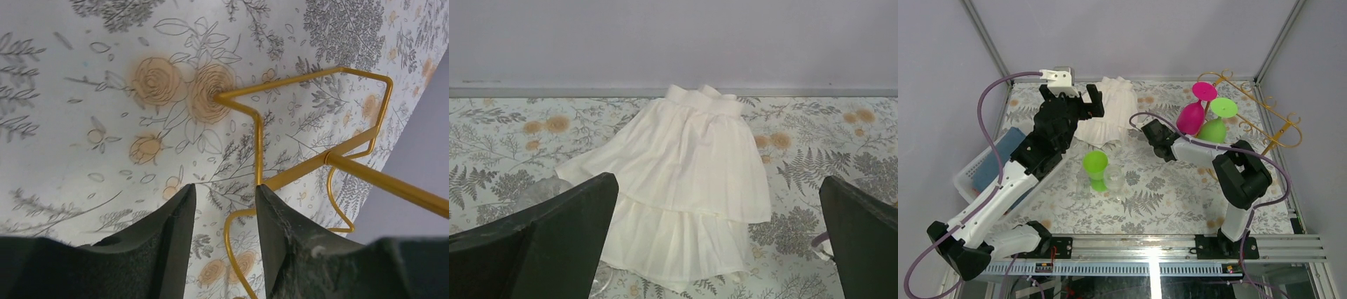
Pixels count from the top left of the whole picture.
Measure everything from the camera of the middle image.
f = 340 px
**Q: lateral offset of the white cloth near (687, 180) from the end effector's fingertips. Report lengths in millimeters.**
In the left-right direction, the white cloth near (687, 180) is displaced from the claw by 49 millimeters to the left.

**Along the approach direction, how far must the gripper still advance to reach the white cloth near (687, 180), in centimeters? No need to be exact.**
The approach-axis offset between the TCP and the white cloth near (687, 180) is 20 centimeters.

